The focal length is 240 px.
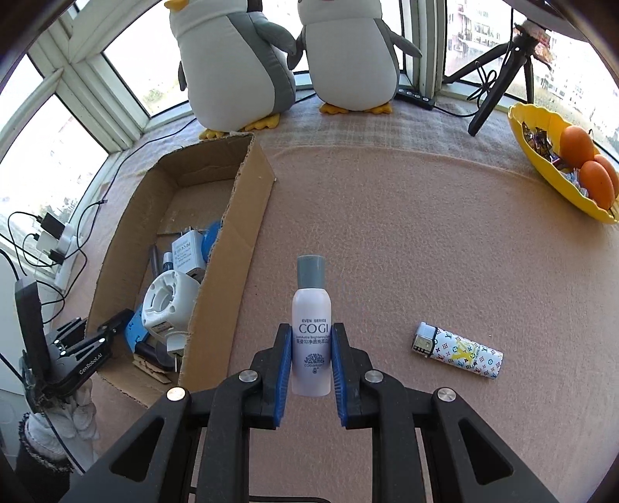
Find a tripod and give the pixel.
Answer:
(499,77)

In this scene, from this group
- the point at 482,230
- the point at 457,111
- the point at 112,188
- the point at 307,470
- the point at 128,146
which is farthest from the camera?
the point at 128,146

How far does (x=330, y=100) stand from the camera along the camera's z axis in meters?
0.278

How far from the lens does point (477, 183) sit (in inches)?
8.16

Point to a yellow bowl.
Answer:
[542, 166]

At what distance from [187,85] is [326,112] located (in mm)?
234

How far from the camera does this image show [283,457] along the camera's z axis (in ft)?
0.502

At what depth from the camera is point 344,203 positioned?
9.05 inches

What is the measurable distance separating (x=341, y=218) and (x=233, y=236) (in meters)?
0.102

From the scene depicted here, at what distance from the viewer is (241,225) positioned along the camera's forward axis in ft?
0.639

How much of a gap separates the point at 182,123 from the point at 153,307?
1.536 ft

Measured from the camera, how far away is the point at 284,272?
0.215 meters

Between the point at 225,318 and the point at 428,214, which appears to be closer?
the point at 225,318

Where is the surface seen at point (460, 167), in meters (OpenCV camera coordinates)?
(0.174, -0.118, 0.219)

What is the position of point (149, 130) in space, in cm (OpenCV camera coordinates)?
(-43.6, -37.9, 45.9)

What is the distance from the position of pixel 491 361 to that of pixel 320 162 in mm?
265

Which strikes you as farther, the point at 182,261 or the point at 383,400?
the point at 182,261

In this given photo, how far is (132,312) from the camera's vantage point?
22.9 cm

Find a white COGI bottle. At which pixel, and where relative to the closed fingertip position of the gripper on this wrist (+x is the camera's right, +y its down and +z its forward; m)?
[312, 329], offset (0.000, -0.009, -0.022)

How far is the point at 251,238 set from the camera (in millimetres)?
216

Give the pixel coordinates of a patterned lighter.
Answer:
(459, 350)
